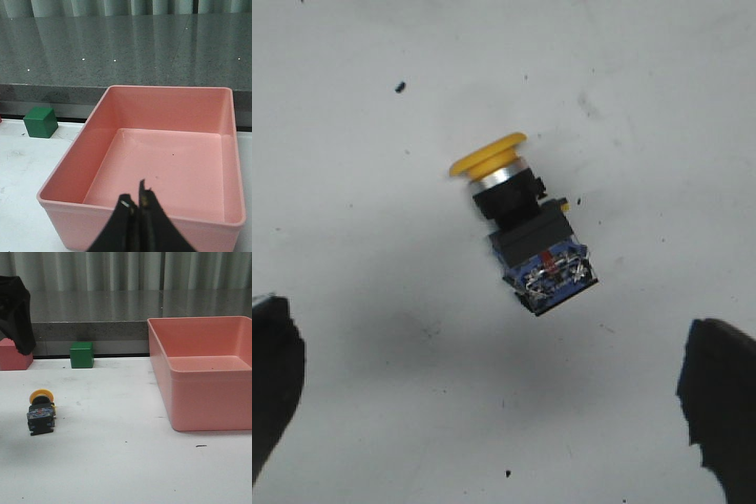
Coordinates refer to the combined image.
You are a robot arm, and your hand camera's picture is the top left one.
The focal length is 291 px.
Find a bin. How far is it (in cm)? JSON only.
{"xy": [81, 160], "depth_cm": 45.9}
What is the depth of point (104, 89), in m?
0.608
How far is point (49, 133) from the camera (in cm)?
63.7
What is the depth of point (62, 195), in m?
0.403
